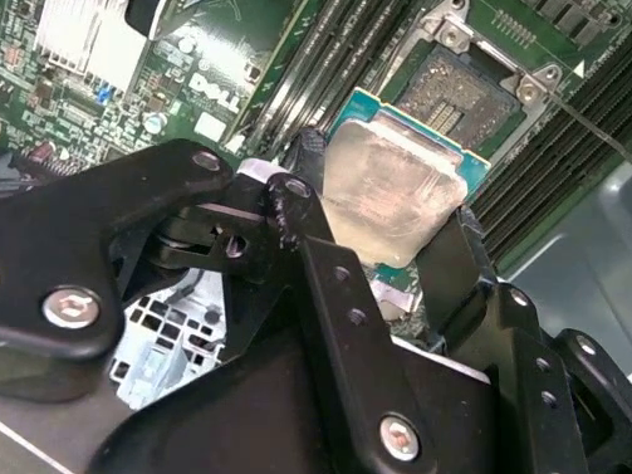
### Is the spot at pixel [525, 392] located more distant from the camera compared to the spot at pixel [396, 136]?
No.

### Distance of the spot at pixel [486, 4] from camera < 30 centimetres?
Yes.

### What's the camera's distance to the spot at pixel [630, 211]?
22.9 centimetres from the camera.

### Estimate the distance from the camera to the spot at pixel [544, 223].
Estimated at 26.7 centimetres.

### Now determine: the spot at pixel [577, 350] or the spot at pixel [396, 176], which is farther from the camera?
The spot at pixel [396, 176] sits farther back.

